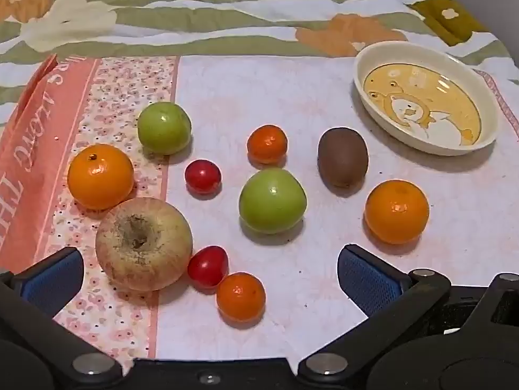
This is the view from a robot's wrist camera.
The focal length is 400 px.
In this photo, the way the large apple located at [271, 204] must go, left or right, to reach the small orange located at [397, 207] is right.
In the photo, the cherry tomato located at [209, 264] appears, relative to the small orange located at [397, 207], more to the left.
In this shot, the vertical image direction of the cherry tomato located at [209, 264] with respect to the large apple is down.
